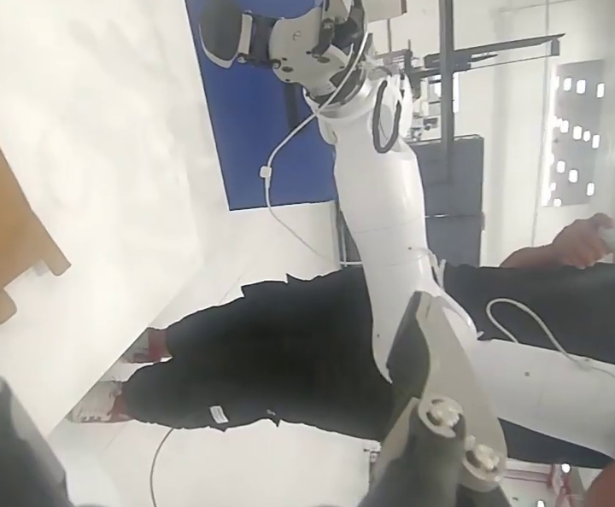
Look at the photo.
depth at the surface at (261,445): 257.1 cm
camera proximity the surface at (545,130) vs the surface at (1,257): the surface at (1,257)
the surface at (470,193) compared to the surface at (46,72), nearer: the surface at (46,72)
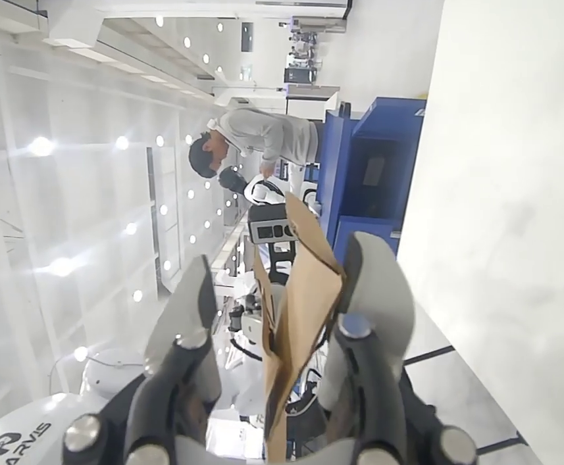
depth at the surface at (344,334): 8.7 cm
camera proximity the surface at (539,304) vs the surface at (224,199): the surface at (539,304)
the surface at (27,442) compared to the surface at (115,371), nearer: the surface at (27,442)
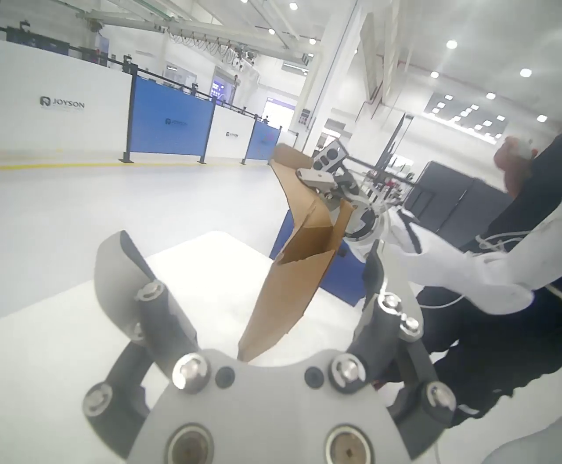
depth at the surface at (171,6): 486.0 cm
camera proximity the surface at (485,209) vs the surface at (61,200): the surface at (61,200)
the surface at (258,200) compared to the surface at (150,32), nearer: the surface at (258,200)
